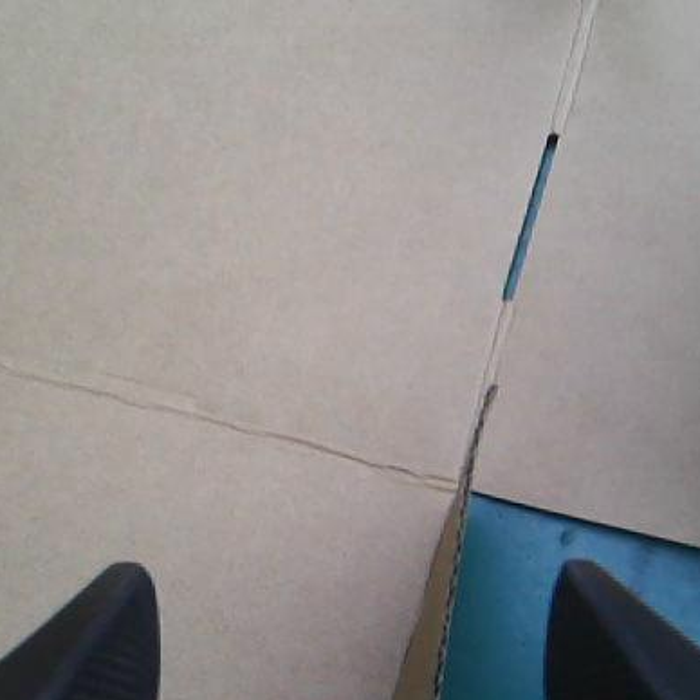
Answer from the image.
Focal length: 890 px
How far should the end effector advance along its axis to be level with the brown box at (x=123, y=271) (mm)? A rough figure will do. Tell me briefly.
199 mm forward.
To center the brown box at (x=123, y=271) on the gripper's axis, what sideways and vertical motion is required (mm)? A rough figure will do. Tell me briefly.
75 mm to the left and 3 mm up, then it's aligned.
